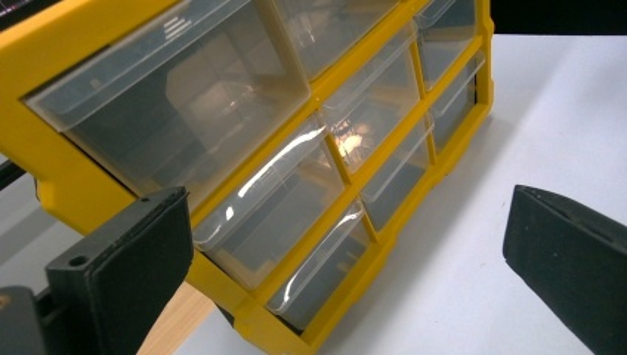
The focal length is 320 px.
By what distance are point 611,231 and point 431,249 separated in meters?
0.283

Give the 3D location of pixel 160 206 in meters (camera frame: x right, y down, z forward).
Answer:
(-0.037, 0.007, 0.076)

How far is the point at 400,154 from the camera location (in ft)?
0.998

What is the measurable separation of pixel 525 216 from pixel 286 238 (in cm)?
17.6

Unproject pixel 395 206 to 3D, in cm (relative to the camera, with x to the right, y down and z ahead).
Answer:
(8.9, 3.1, 35.0)

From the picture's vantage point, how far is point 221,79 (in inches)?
6.50

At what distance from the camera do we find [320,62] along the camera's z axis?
213 millimetres

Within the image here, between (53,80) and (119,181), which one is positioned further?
(119,181)

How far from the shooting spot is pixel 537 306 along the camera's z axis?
10.56 inches

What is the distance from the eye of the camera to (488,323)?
0.273m

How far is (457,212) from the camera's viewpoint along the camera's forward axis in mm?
354

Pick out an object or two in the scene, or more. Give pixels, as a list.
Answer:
- clear drawers (274,206)

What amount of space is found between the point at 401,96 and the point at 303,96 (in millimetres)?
122

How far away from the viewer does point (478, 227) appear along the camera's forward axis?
33.3 cm

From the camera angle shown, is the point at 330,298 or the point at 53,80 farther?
the point at 330,298

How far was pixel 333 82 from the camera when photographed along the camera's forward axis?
8.65 inches

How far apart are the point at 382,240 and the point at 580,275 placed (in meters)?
0.269

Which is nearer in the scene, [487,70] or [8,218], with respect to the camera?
[487,70]
